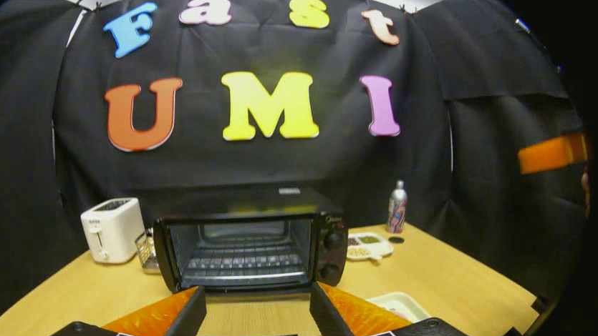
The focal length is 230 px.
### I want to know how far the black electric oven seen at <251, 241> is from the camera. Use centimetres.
Around 50.7cm

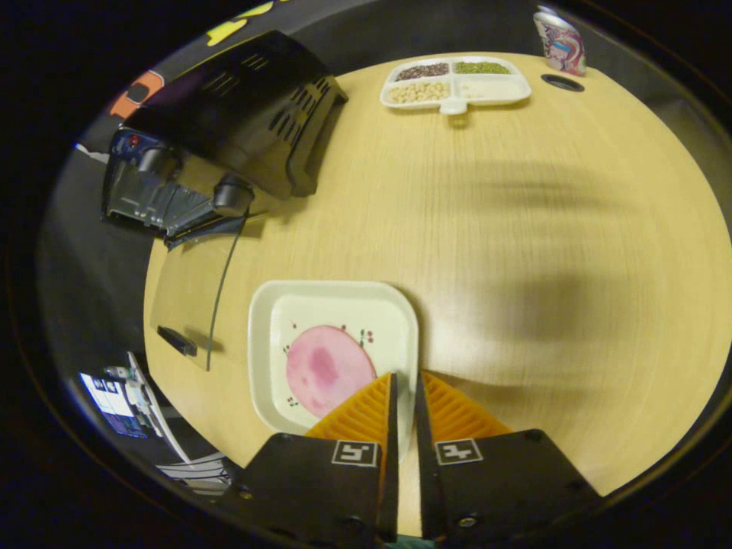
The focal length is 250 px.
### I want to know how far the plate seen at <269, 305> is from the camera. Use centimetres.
Around 20.9cm

